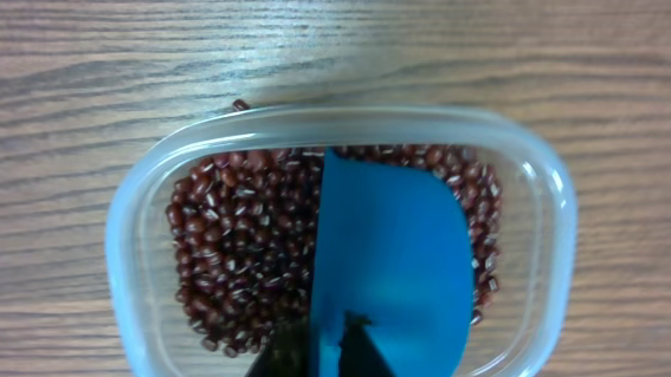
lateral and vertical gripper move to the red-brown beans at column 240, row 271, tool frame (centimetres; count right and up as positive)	[-3.7, -2.1]
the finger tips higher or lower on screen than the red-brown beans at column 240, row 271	lower
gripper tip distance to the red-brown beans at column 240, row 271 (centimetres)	7.1
